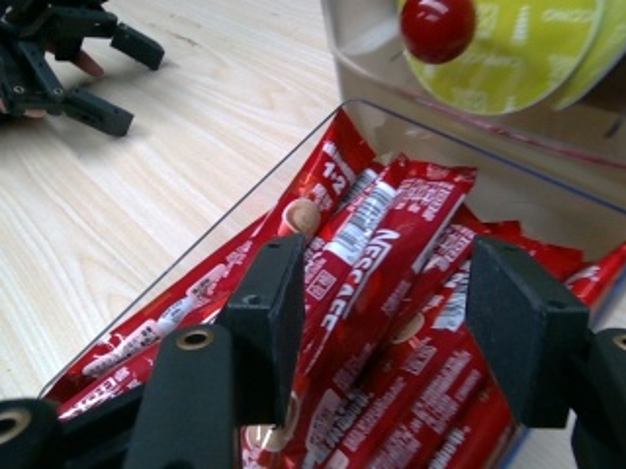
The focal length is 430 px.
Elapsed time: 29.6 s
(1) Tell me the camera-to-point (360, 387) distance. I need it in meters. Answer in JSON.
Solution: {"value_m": 0.124}
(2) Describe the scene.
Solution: A black gripper is positioned over a clear container full of red Nescafe stick packets on a light wood-grain surface. Behind it are a shiny red ball-like object and a round yellow-green item with pale printing. Part of another black mechanical gripper is visible at the upper left.
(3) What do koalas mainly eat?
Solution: Koalas mainly eat eucalyptus leaves.
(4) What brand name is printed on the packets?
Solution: Nescafe
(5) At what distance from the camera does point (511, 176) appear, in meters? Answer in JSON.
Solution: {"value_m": 0.140}
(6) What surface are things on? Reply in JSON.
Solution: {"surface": "light wood-grain tabletop"}
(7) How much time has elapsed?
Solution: 29.6 seconds
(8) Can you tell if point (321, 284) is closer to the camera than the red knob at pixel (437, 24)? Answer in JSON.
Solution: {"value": false}
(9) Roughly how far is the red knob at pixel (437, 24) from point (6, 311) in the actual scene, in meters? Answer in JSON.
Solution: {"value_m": 0.267}
